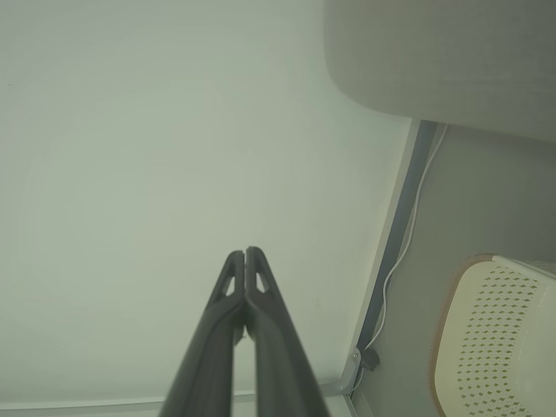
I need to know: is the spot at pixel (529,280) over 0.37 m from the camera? yes
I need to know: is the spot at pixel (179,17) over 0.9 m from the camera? no
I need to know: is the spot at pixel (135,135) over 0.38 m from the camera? yes
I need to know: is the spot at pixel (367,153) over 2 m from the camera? no
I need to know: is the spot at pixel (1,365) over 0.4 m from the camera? yes
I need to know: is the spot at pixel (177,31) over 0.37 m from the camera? yes
